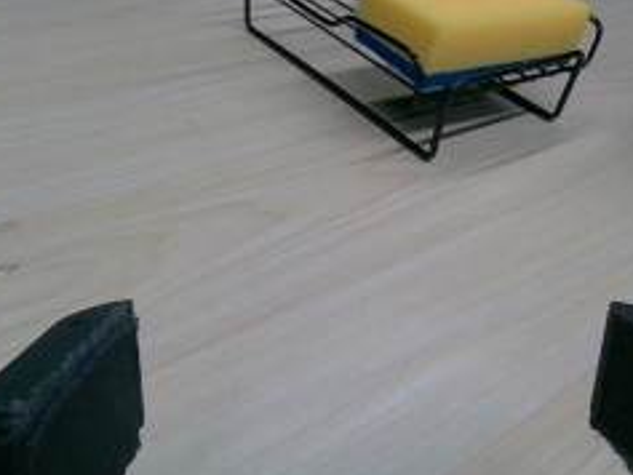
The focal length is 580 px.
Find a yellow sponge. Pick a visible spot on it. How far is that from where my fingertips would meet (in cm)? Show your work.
Where the fingertips would meet: pixel (367, 335), depth: about 11.4 cm
Yellow sponge: pixel (474, 22), depth: about 28.6 cm
Forward = object depth - fingertip depth = 28.6 - 11.4 = 17.2 cm
Right of the fingertips: about 6.8 cm
Down from the fingertips: about -14.4 cm
Distance = sqrt(forward^2 + right^2 + down^2) = sqrt(17.2^2 + 6.8^2 + (-14.4)^2) = 23.4 cm
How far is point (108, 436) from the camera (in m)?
0.086
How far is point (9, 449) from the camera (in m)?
0.063
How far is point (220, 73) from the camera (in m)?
0.361
